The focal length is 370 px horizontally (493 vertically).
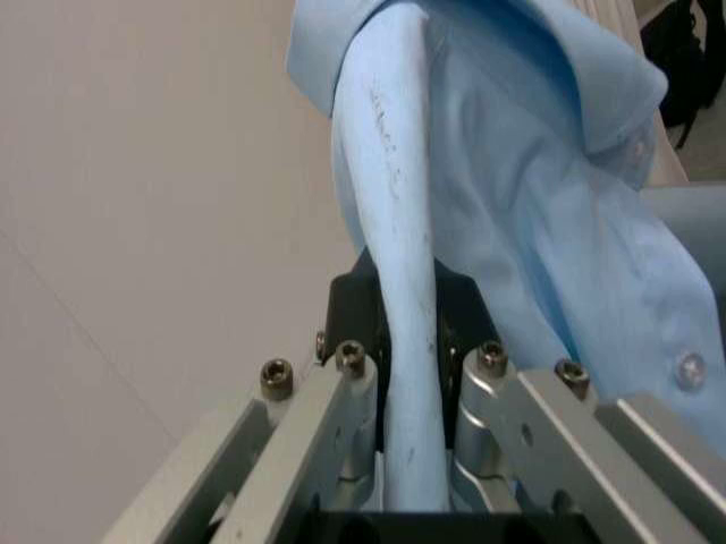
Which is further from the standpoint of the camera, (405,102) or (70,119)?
(70,119)

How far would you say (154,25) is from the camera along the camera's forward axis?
0.568 m

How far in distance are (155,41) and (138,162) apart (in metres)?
0.162

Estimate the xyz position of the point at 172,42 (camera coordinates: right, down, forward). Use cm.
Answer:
(-30.0, -28.0, 58.7)

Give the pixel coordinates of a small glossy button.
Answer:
(685, 370)

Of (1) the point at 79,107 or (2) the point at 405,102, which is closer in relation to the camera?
(2) the point at 405,102

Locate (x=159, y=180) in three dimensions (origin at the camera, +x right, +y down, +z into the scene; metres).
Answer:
(-0.287, -0.100, 0.524)

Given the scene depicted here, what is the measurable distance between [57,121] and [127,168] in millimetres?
81

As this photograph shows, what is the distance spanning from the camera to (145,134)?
0.524 metres

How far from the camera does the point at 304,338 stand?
0.659 meters

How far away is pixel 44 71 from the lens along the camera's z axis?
0.448 meters

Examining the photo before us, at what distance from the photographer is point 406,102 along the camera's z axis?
0.407ft

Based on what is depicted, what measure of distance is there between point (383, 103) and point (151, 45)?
583 mm

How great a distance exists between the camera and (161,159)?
53.3 cm

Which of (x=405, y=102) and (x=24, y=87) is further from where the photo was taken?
(x=24, y=87)

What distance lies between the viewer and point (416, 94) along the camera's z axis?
0.125 metres

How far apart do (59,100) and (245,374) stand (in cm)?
35.9

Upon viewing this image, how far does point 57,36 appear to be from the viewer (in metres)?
0.466
